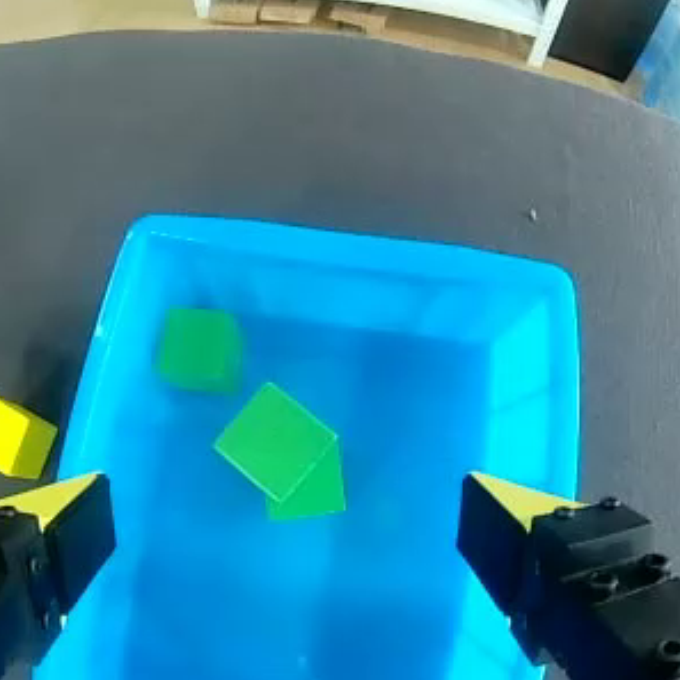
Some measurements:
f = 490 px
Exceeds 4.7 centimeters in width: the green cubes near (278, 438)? no
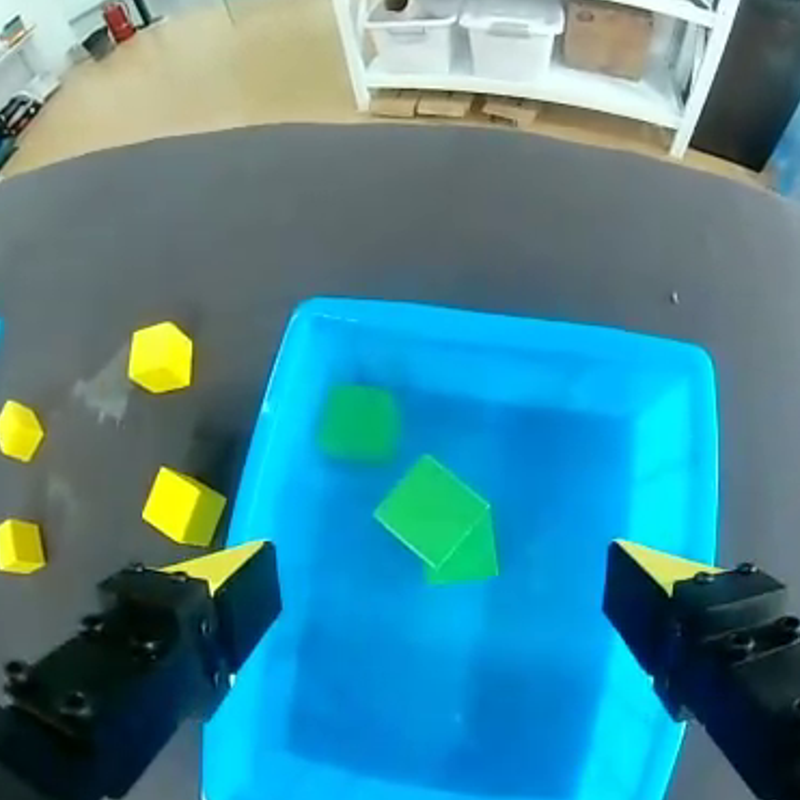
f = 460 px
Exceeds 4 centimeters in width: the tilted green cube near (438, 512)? no
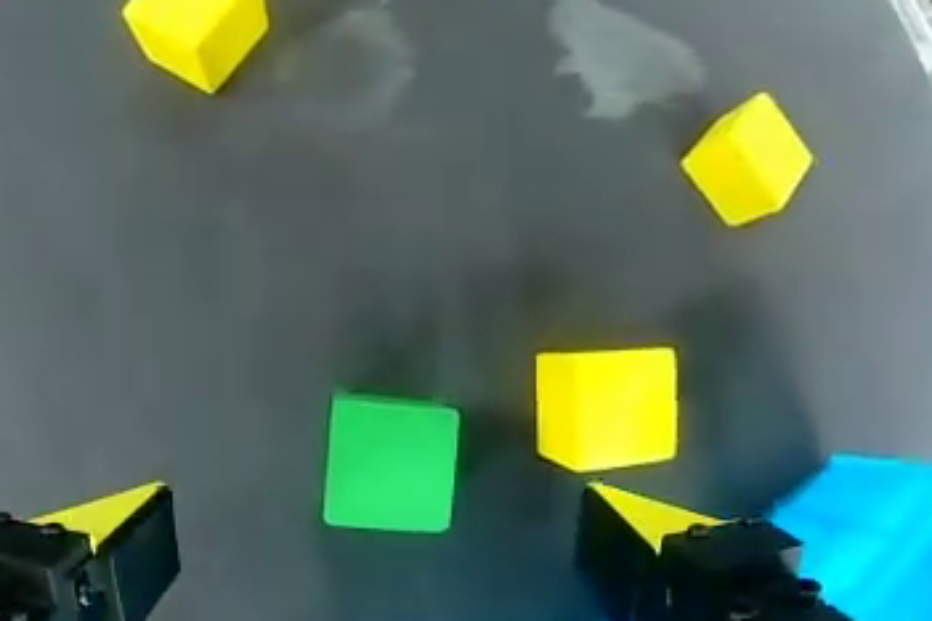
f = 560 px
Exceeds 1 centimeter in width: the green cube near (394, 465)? yes
